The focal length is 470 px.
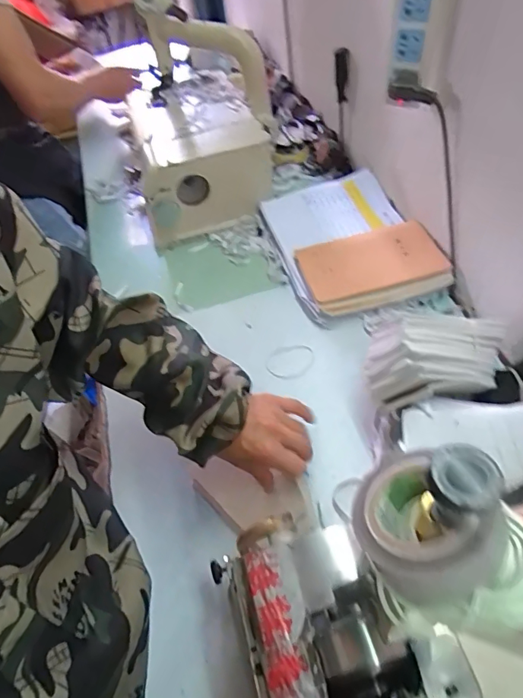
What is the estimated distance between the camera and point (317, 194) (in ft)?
2.83

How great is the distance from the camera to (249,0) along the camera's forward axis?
1.37 m

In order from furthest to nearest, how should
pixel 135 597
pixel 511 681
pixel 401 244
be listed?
pixel 401 244 > pixel 135 597 > pixel 511 681

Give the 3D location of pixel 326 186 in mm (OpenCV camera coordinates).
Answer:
(120, -299, 881)

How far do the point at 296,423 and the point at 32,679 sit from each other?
1.020 ft

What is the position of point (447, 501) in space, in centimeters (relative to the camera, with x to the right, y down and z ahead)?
(5.9, 4.8, 14.6)

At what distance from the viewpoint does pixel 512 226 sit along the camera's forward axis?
65.3 cm

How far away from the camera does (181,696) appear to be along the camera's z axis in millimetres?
417

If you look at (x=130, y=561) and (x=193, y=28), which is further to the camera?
(x=193, y=28)

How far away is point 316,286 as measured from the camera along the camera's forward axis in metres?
0.69

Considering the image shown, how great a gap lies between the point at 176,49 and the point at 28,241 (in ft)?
2.54

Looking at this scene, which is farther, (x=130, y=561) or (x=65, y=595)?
(x=130, y=561)

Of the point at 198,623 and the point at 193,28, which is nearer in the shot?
the point at 198,623

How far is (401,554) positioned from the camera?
163 mm

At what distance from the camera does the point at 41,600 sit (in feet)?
1.04

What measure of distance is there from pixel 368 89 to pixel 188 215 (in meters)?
0.38

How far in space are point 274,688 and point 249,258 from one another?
64.2cm

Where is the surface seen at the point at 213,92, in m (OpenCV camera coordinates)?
(-0.094, -0.494, 0.927)

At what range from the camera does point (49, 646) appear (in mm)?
307

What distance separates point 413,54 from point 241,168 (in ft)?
1.02

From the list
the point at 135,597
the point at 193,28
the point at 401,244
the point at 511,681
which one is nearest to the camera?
the point at 511,681

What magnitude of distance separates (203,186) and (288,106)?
0.42 m

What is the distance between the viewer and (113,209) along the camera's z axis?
3.257 feet
